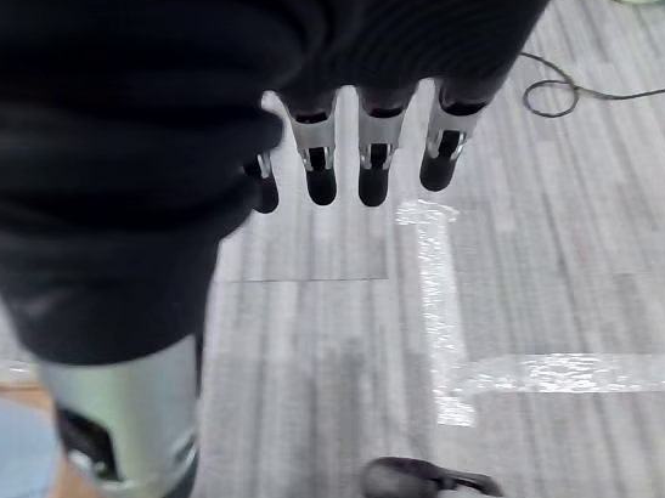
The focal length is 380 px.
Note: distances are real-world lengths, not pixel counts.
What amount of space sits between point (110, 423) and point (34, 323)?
0.186 feet

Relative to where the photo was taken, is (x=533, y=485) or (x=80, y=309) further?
(x=533, y=485)

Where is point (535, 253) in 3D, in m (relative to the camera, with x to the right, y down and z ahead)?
(0.348, 0.008, 0.667)

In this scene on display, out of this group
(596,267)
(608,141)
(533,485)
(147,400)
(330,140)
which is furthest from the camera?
(608,141)

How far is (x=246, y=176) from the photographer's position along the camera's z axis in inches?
2.70

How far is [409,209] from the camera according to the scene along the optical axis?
0.715 meters

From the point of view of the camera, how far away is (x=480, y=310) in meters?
0.627

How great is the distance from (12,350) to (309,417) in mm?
523

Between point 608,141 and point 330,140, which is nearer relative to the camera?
point 330,140

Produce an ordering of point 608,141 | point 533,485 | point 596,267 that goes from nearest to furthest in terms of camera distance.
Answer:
1. point 533,485
2. point 596,267
3. point 608,141

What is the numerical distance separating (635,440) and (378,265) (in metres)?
0.443

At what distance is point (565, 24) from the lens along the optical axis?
2.956 ft

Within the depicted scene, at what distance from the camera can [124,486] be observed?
0.116 metres

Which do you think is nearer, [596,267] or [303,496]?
[303,496]

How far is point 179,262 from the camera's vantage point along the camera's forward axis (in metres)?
0.065

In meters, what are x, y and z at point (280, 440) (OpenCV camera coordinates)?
(-0.081, 0.294, 0.571)

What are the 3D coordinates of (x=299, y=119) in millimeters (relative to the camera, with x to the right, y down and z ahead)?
(-11, -41, 122)

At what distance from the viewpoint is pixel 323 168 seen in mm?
170

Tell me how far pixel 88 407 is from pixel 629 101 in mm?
1033

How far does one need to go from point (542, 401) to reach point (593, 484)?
11.9 cm

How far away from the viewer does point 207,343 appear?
64.2 centimetres

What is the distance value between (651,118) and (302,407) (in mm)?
871

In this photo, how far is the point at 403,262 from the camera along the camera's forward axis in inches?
26.43
